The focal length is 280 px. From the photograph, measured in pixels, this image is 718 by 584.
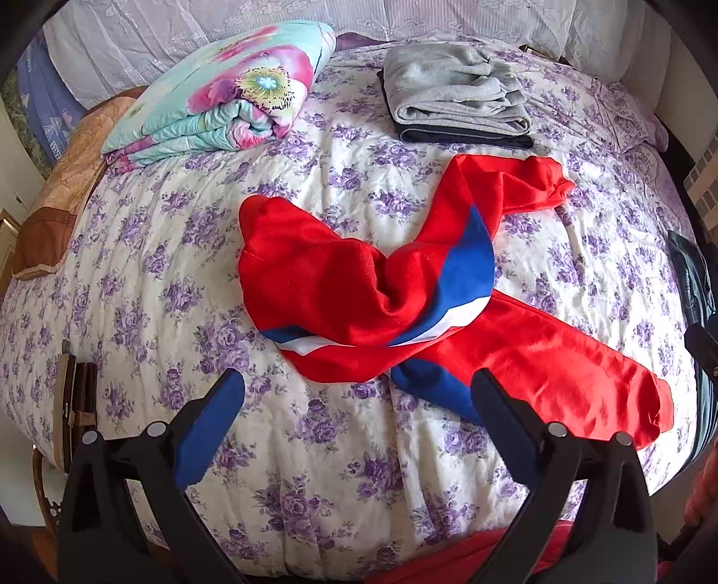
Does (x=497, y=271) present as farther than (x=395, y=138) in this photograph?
No

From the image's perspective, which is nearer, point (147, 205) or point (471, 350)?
point (471, 350)

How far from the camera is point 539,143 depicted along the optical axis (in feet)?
1.252

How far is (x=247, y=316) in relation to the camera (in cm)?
25.0

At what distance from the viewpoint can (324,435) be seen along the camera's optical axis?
0.218 m

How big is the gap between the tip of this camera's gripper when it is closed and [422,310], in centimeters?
9.4

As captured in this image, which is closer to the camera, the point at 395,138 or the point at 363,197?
the point at 363,197

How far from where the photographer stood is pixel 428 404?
0.718ft

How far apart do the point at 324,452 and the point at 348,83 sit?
0.620 meters

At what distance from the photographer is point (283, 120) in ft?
1.090

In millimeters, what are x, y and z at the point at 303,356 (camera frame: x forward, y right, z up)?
(228, -45, -52)

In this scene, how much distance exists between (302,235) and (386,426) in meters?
0.179

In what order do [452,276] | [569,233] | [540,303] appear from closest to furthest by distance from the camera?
[452,276] < [540,303] < [569,233]

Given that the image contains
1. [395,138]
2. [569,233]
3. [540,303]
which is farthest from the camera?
[395,138]

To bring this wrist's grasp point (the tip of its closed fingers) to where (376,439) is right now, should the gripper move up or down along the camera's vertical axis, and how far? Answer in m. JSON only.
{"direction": "down", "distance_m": 0.089}

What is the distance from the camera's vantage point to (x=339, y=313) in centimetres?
18.9

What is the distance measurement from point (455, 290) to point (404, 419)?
0.116m

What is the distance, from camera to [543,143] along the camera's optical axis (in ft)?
1.246

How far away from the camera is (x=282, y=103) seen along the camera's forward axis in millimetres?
315

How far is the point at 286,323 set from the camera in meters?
0.217

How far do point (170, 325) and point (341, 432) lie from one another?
0.689ft

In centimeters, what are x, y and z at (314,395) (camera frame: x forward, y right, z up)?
(23.4, -3.8, -9.0)

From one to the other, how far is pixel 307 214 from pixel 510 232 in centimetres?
23.5

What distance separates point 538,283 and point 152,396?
437mm

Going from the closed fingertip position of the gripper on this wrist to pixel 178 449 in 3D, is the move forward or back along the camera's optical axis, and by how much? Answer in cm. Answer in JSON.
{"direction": "back", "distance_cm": 7.3}

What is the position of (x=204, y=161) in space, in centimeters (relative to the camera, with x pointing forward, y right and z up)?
(35.5, -24.2, 21.3)

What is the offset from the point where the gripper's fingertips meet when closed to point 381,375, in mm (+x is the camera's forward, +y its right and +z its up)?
(110, 22, -37)
